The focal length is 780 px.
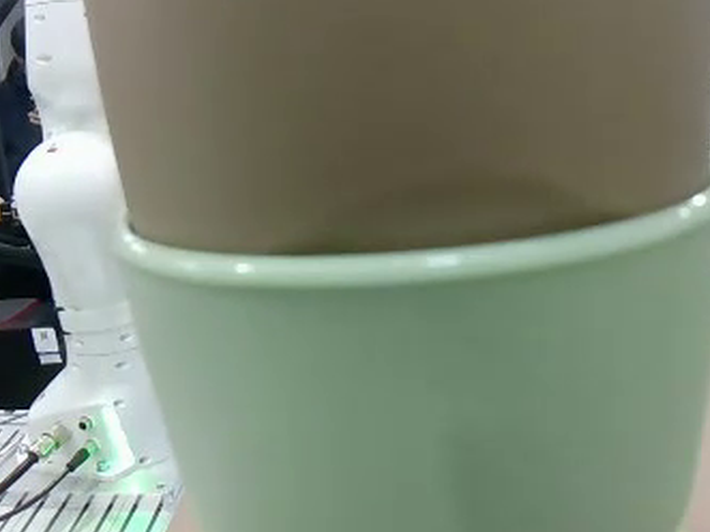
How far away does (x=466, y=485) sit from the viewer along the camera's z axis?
6.7cm

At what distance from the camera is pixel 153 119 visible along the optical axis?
0.215 feet

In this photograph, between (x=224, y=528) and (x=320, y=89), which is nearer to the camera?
(x=320, y=89)

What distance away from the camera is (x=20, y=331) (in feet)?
7.025

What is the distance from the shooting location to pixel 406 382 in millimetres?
63

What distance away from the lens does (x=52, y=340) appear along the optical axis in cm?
213.8

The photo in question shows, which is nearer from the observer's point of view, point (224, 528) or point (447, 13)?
point (447, 13)

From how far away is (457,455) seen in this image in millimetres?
66

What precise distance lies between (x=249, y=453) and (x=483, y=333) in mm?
26

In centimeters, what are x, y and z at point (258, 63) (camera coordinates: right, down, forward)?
(-0.8, -1.6, 5.8)

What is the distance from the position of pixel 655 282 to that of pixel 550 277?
1.2cm

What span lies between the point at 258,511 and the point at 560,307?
0.119 ft

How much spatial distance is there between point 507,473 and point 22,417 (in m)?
1.095

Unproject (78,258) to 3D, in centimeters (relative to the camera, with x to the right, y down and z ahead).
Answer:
(-28.7, -0.9, 76.0)

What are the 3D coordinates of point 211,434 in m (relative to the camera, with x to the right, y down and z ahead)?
(-0.014, 0.017, 0.074)

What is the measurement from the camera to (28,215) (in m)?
0.713

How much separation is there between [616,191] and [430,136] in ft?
0.057

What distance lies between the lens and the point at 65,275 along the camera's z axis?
2.552 ft

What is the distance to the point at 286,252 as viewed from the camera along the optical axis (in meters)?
0.064
